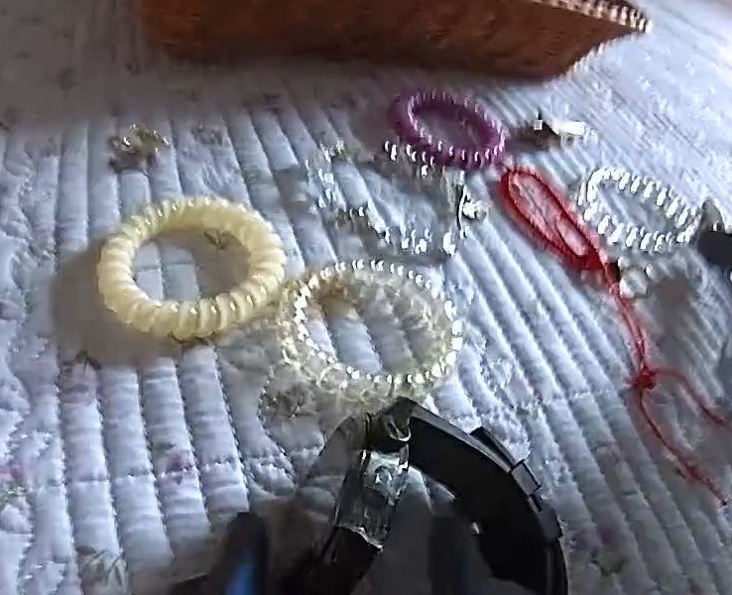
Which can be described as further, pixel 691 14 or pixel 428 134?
pixel 691 14

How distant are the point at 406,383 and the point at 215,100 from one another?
15.3cm

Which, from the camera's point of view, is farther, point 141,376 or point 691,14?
point 691,14

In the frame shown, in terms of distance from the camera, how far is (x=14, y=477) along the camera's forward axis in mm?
123

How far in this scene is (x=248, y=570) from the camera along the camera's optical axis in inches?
3.84

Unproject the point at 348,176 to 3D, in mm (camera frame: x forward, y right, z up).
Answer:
(228, -6, 46)

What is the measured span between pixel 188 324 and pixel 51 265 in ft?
0.172

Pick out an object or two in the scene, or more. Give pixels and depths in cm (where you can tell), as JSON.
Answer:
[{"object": "cream hair tie", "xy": [190, 268]}, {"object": "black watch", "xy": [375, 497], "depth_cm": 10.4}]

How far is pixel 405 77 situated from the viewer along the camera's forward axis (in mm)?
297

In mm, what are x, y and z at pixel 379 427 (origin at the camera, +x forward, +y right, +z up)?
(116, 3, -25)

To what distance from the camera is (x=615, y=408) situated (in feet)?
0.600

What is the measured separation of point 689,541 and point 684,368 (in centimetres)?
7.1

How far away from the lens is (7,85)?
0.227 m

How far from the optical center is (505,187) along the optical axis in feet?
0.800

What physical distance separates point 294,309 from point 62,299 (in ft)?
0.222

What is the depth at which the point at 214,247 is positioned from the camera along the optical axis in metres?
0.186

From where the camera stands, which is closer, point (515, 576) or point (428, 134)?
point (515, 576)

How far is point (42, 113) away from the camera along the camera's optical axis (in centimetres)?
21.8
